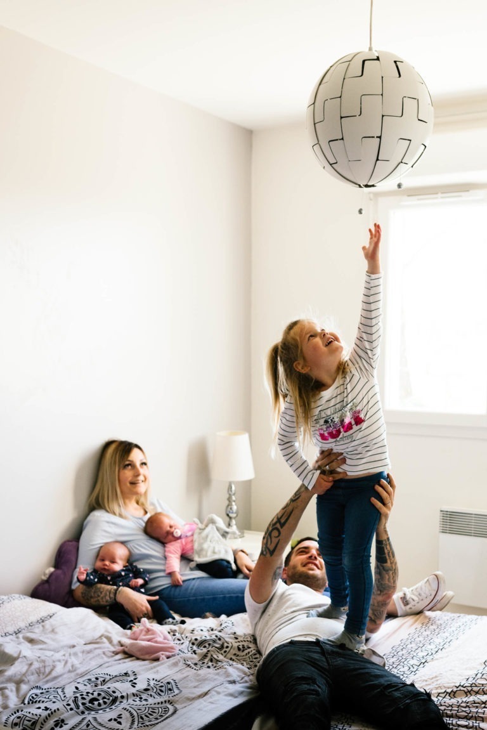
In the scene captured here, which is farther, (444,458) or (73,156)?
(444,458)

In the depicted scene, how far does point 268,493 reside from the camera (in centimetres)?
455

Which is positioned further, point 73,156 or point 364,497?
point 73,156

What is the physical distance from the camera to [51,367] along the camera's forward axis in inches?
123

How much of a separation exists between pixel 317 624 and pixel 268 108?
9.14 feet

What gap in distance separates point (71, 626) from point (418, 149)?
6.53ft

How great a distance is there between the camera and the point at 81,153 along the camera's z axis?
3271mm

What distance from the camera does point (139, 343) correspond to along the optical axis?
365cm

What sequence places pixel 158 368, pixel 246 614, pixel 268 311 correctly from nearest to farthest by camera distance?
pixel 246 614 → pixel 158 368 → pixel 268 311

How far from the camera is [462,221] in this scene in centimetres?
407

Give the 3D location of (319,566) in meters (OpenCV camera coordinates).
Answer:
(0.31, 0.83, 3.04)

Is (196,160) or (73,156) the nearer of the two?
(73,156)

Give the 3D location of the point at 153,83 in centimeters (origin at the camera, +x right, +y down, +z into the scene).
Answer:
(-44, -137, 359)

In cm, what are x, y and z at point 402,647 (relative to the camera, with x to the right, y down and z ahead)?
(54, 95, 247)

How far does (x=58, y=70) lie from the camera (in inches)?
123

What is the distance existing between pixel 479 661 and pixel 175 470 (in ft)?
6.61

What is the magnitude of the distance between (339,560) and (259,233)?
2.59 meters

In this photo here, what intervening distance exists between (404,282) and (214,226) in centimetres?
114

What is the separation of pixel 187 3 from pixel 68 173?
0.92m

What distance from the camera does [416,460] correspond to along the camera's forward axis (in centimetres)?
407

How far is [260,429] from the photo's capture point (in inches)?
181

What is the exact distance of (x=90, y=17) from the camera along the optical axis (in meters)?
2.77

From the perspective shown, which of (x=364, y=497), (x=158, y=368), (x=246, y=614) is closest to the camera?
(x=364, y=497)
